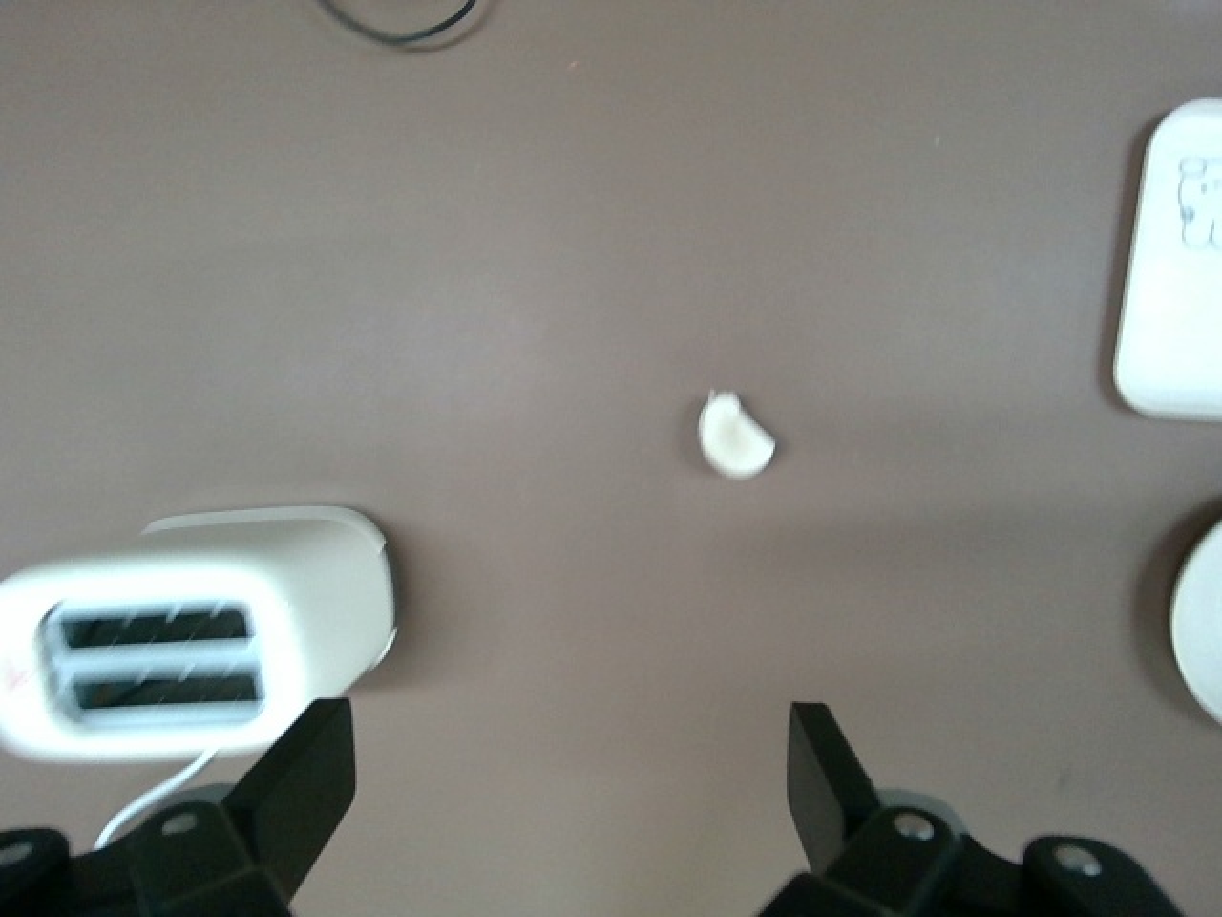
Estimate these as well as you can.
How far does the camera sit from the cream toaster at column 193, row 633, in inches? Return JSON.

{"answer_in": 19}

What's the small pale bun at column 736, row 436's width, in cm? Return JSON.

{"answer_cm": 5}

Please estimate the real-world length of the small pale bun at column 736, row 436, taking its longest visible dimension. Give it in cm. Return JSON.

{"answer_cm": 7}

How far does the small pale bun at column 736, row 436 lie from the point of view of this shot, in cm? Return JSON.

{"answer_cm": 57}

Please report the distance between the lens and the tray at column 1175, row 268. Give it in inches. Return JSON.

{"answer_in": 21}

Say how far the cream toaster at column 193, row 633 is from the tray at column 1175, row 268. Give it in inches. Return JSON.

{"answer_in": 29}

